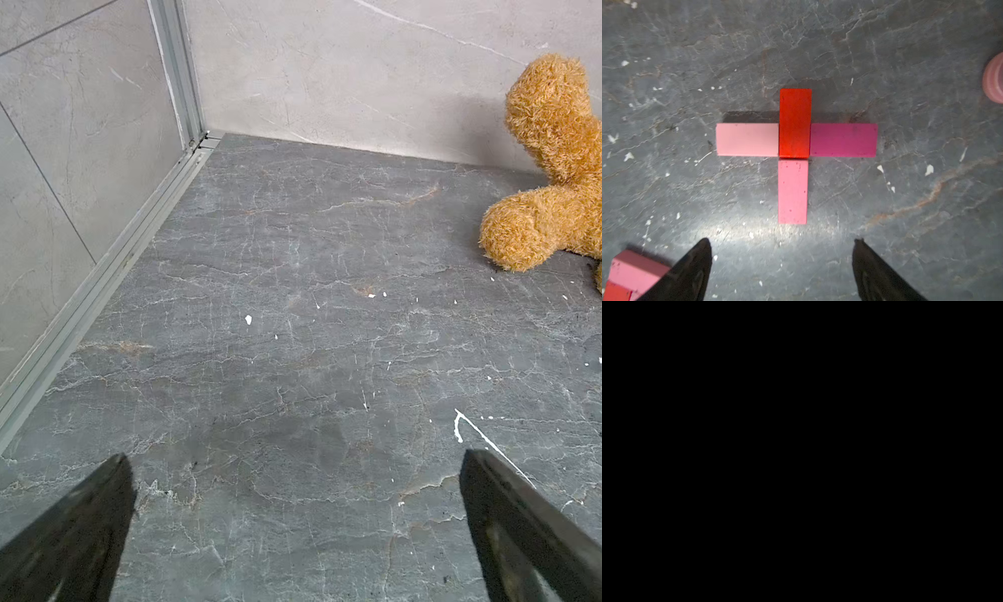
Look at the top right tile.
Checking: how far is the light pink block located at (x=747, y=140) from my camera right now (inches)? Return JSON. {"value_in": 6.3}
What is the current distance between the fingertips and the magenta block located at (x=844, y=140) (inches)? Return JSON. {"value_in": 4.0}
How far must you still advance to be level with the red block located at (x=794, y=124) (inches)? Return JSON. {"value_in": 3.4}
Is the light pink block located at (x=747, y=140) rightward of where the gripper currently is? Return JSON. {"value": false}
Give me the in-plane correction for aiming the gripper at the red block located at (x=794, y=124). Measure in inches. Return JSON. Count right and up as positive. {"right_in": 0.3, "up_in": 1.5}
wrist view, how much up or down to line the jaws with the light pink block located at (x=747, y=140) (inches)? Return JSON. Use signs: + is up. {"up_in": 1.0}
